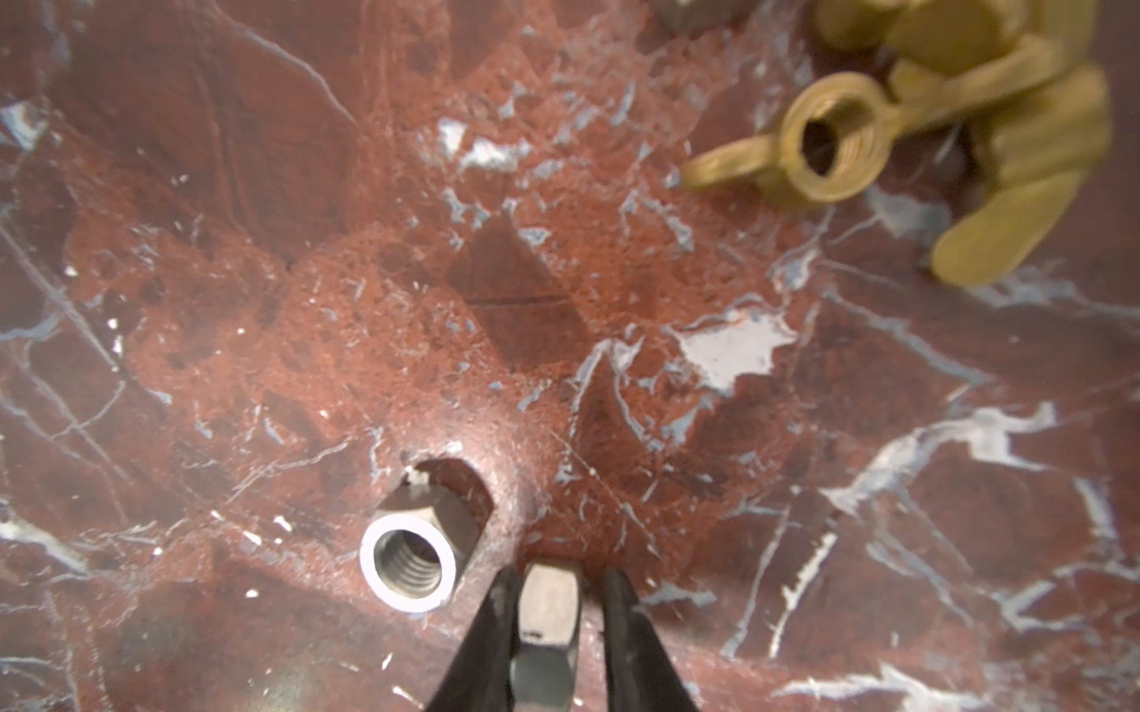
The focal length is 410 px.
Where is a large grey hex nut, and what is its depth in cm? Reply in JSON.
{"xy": [405, 579], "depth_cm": 9.5}
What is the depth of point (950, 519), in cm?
8.3
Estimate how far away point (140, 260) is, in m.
0.099
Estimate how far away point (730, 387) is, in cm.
8.5
